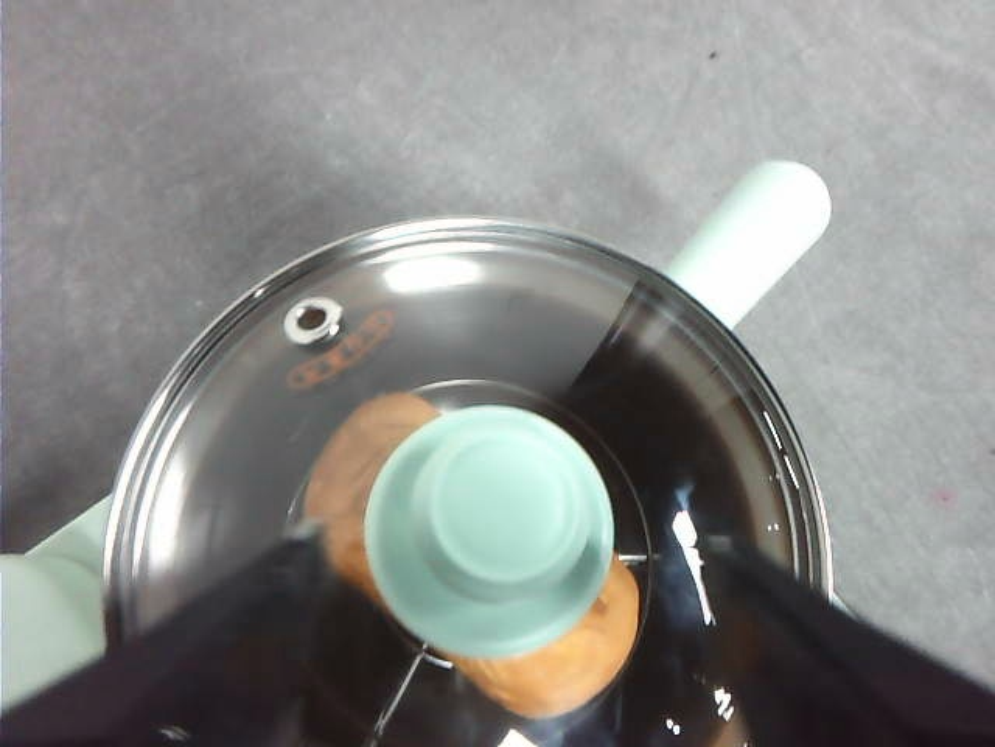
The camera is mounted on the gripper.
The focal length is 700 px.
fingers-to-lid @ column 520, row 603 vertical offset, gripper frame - down: 0.013 m
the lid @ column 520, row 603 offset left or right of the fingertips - right: 0.001 m
